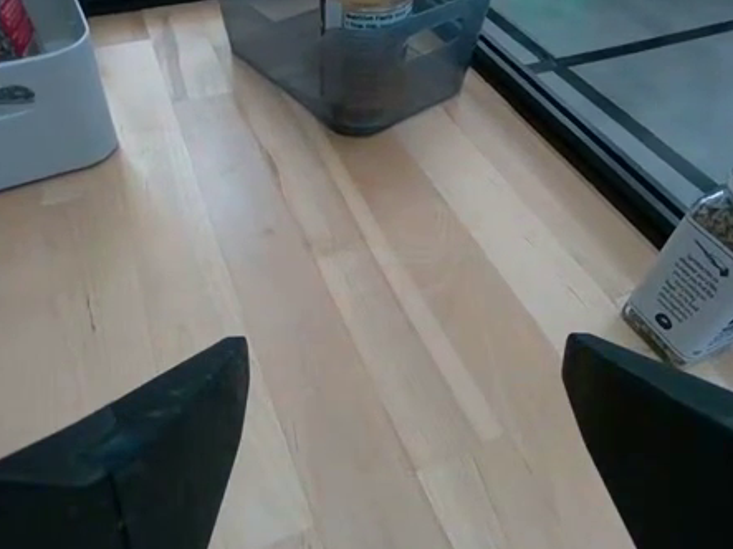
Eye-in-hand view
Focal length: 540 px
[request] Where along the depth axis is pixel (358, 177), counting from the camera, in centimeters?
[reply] 35.8
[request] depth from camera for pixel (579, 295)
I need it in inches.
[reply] 11.9
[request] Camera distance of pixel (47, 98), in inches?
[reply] 11.8
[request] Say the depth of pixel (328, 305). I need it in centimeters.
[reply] 29.0
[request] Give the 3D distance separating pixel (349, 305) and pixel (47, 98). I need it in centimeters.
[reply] 20.9
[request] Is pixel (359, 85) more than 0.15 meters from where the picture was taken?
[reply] yes
